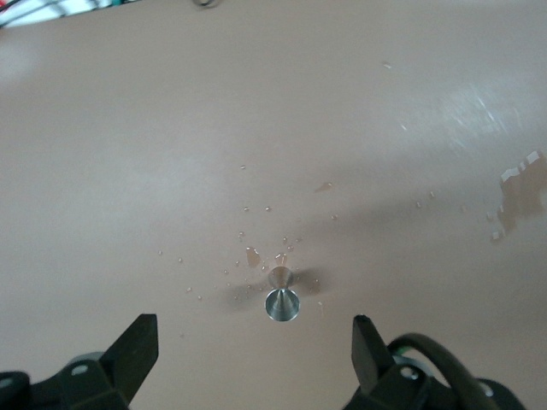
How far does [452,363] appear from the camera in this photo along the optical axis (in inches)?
4.40

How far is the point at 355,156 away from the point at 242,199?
0.650 feet

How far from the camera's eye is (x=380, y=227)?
1.823ft

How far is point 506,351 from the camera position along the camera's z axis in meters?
0.581

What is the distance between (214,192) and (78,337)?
34.9 centimetres

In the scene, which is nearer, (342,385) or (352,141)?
(352,141)

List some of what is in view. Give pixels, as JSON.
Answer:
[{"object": "metal cup", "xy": [283, 302]}]

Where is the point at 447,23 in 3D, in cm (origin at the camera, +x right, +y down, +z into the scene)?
(27.4, -29.6, 52.4)

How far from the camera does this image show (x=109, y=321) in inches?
22.27

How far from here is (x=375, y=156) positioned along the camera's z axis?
54.4 centimetres

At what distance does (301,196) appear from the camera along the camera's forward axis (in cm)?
54.9

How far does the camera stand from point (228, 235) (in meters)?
0.553

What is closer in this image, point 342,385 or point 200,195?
point 200,195

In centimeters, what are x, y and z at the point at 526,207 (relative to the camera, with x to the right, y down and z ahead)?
(42.5, -0.2, 55.6)

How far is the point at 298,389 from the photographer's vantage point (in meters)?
0.583

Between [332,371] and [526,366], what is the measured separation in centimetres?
34.4

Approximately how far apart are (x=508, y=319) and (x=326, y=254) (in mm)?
345
